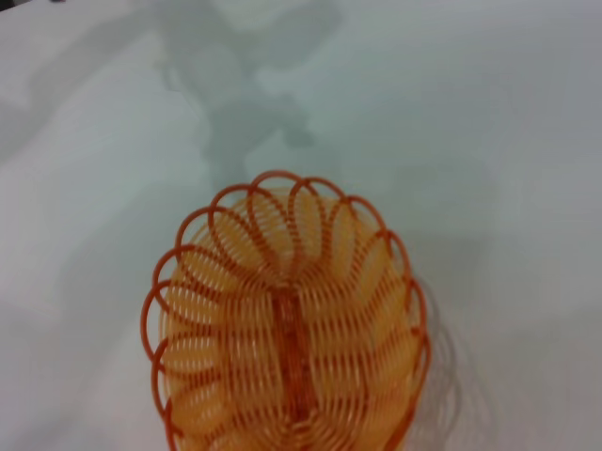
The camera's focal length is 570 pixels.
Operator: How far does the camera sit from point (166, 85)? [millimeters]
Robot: 502 mm.
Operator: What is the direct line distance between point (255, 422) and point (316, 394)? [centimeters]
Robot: 3 cm.
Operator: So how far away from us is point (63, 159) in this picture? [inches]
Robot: 18 in.
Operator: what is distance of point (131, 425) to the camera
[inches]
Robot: 12 in.
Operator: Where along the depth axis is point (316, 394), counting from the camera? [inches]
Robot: 11 in.
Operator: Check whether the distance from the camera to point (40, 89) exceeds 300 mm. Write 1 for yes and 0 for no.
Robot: 1
